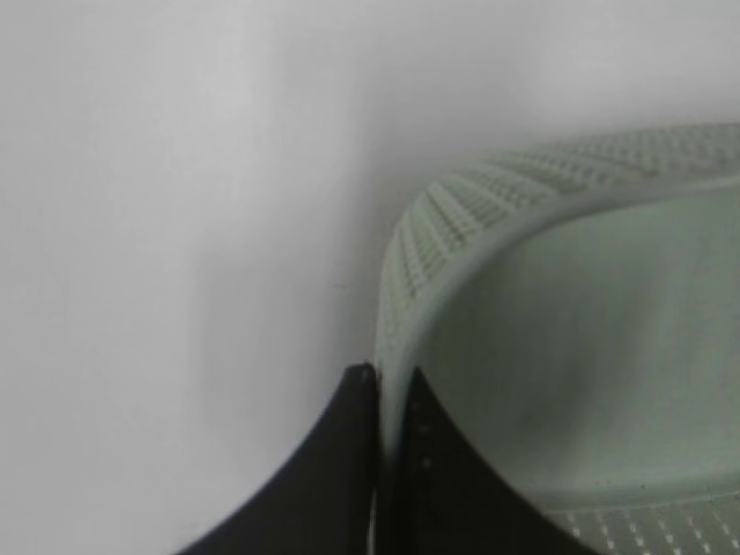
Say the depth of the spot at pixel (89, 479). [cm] The spot at pixel (89, 479) sits about 22.0 cm away.
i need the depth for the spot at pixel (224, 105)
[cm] 17.7 cm or so.
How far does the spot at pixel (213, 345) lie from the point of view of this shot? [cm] Around 20.2 cm.
